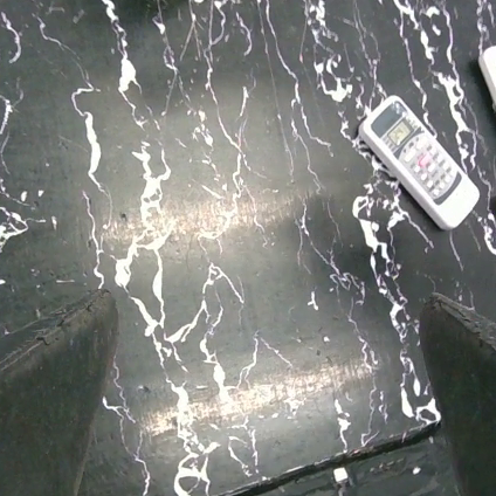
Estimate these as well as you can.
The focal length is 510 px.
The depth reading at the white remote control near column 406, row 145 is 47.1 cm.
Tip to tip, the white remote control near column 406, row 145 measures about 13.3 cm.
